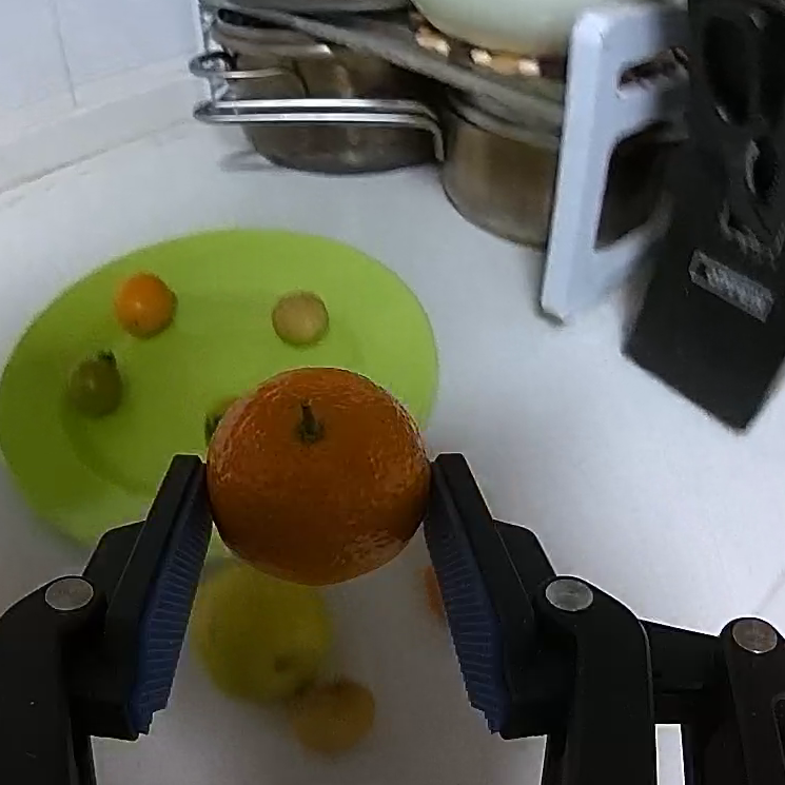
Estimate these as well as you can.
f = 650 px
The black knife block located at x=779, y=162 or the small orange fruit located at x=316, y=463: which one is nearer the camera?
Answer: the small orange fruit
The green plate located at x=87, y=476 or the yellow fruit located at x=334, y=714: which one is nearer the camera?
Answer: the yellow fruit
gripper aperture needed for the small orange fruit located at x=316, y=463? Use cm.
Answer: approximately 4 cm
